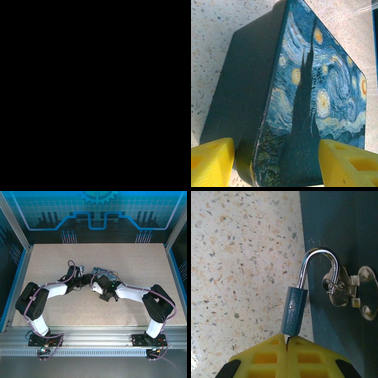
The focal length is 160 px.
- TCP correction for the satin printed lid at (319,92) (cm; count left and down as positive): (-3.4, -1.2)
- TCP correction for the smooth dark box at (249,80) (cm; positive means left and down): (+1.8, -2.9)
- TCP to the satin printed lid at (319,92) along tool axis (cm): 4.4
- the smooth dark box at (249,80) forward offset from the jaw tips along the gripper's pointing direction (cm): 3.0
